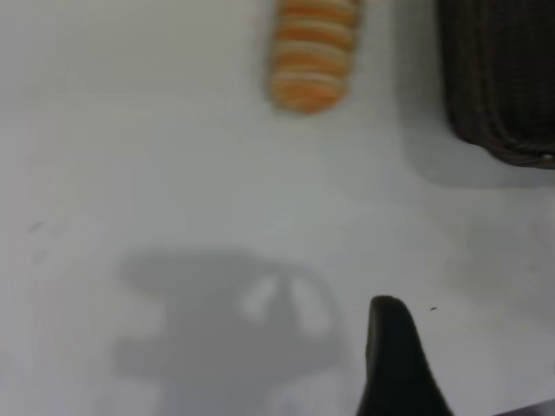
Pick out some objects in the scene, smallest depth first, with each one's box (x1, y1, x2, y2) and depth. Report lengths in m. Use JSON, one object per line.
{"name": "orange striped bread", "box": [270, 0, 358, 114], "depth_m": 0.379}
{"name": "dark brown woven basket", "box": [438, 0, 555, 169], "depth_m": 0.422}

